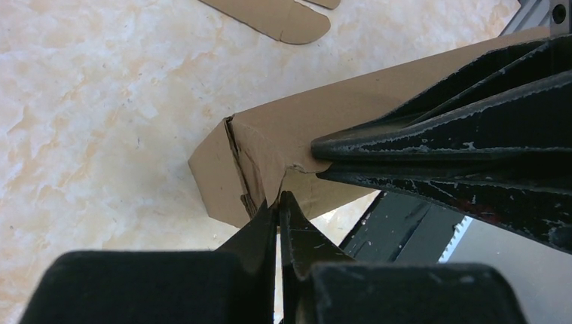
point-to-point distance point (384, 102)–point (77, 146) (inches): 10.5
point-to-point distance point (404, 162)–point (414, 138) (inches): 0.4
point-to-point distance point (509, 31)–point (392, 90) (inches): 19.7
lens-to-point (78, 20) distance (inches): 11.6
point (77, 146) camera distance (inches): 11.3
